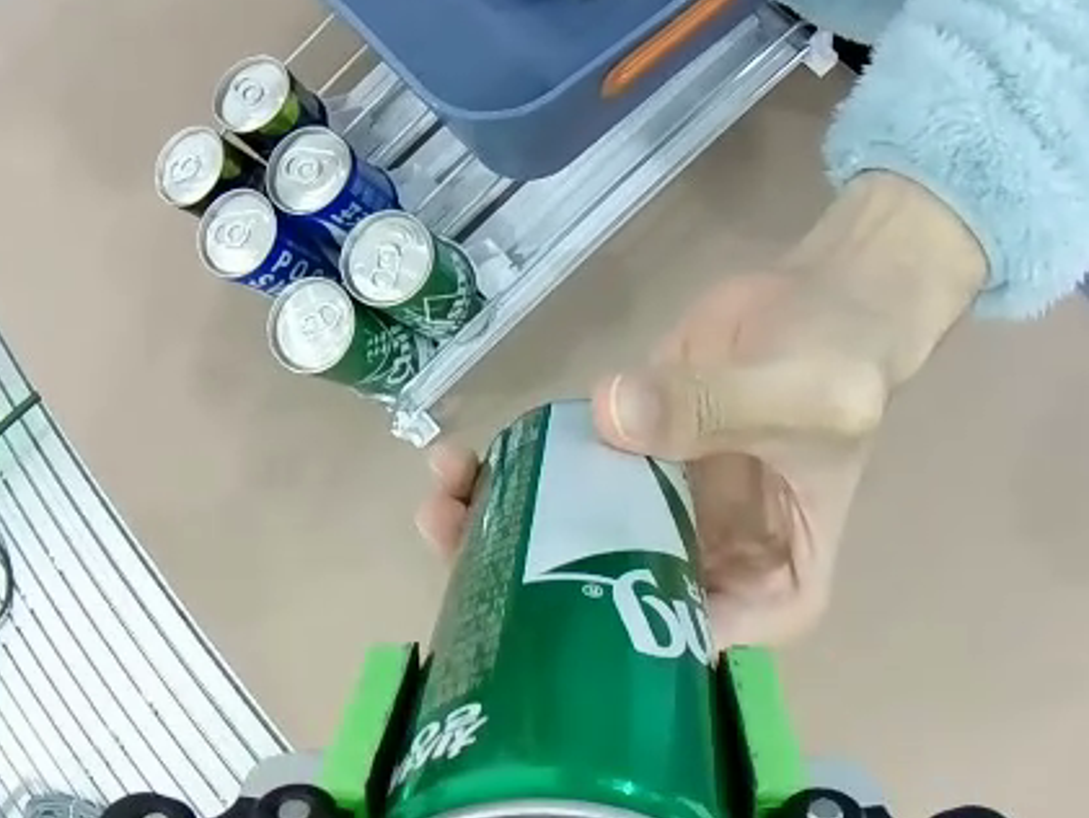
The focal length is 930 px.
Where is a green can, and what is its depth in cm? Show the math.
Location: (409, 273)
Edges: (387, 315), (437, 237)
Size in pixels = √((437 − 387)² + (315 − 237)²) = 93 px
True size ≈ 4.9 cm
Depth = focal length × true size / size in pixels = 930 × 4.9 / 93 = 49.0 cm
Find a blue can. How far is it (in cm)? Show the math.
Location: (319, 179)
Edges: (296, 217), (356, 156)
Size in pixels = √((356 − 296)² + (217 − 156)²) = 86 px
True size ≈ 4.6 cm
Depth = focal length × true size / size in pixels = 930 × 4.6 / 86 = 49.7 cm
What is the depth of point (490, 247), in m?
0.597
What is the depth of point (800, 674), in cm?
54.8
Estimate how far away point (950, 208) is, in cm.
27.5
